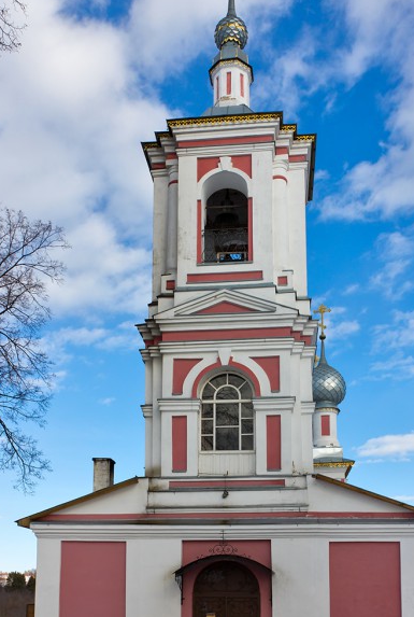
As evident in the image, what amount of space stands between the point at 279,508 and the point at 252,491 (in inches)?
23.8

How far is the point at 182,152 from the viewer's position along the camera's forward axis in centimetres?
1837

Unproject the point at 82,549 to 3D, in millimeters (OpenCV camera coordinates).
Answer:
(-2401, 4639, 16125)

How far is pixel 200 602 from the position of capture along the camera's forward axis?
51.0ft

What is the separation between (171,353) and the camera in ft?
55.7

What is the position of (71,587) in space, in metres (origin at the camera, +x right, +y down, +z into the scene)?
(-2.57, 5.29, 15.92)

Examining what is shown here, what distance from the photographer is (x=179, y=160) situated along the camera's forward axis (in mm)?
18358

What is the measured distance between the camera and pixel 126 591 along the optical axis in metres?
15.7

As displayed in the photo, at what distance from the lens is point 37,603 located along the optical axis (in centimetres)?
1587

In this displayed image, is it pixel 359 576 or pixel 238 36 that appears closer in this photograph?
pixel 359 576

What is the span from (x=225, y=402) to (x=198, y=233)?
12.2ft

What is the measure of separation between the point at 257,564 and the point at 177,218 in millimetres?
7450

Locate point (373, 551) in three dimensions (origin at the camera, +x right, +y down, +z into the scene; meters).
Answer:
(3.10, 4.52, 15.45)

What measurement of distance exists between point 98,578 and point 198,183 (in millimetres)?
8353

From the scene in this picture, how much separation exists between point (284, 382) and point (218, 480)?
230 centimetres

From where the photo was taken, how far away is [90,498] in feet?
53.6

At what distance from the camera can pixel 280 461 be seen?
636 inches

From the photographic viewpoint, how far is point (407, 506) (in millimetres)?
15420

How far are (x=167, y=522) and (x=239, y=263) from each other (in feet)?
18.0

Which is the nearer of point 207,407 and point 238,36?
point 207,407

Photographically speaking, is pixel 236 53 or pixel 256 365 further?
pixel 236 53
